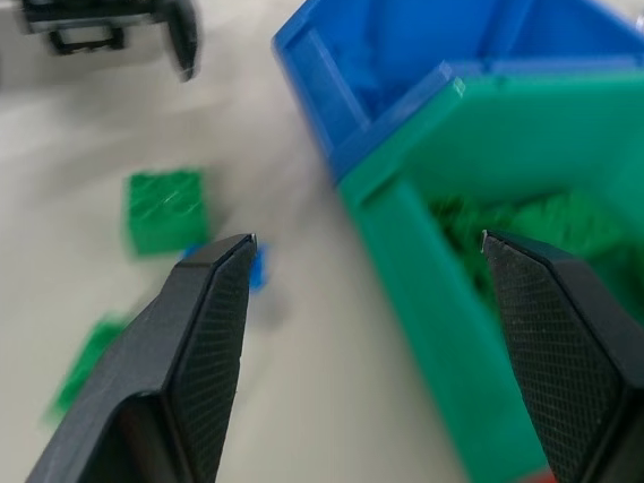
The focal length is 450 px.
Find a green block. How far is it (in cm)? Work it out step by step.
Location: (168, 220)
Opposite edges: (126, 215), (205, 207)
Apparent size = √((205 − 126)² + (215 − 207)²) = 79 px
Real size ≈ 3.1 cm
Depth = focal length × real size ÷ apparent size = 450 × 3.1 ÷ 79 = 17.7 cm
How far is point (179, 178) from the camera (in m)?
0.19
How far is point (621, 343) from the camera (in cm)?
6.0
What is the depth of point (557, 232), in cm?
20.5
